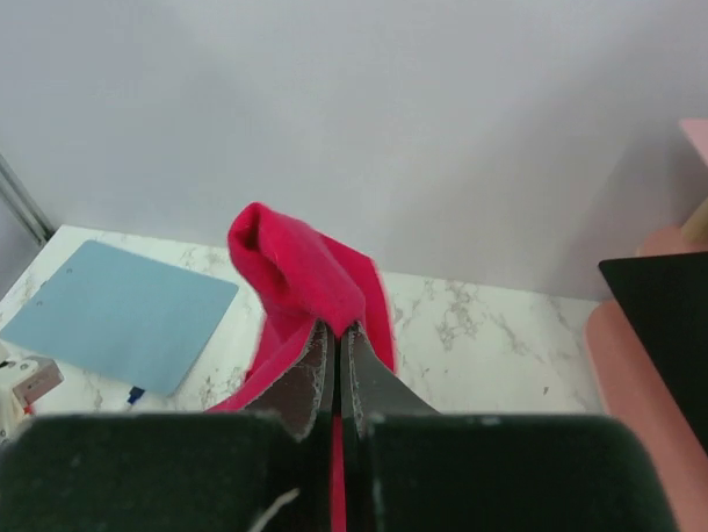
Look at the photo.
What's the distance from my viewpoint to the spot at (692,71)? Answer in mm. Roughly is fine. Format: JSON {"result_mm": 464}
Given 300 mm, is the spot at (248,4) nearer the camera than that? Format: JSON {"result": false}
Give me the depth of the spot at (630,47). Answer in mm. Roughly is fine. Format: JSON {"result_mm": 455}
Would the spot at (48,120) be more than 350 mm from the camera in this shot? Format: JSON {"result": true}
i need the depth for the spot at (252,106)
Answer in mm. Roughly is fine. Format: JSON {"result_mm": 581}
Quick one: depth of the spot at (417,338)? Answer in mm. Roughly is fine. Format: JSON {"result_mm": 706}
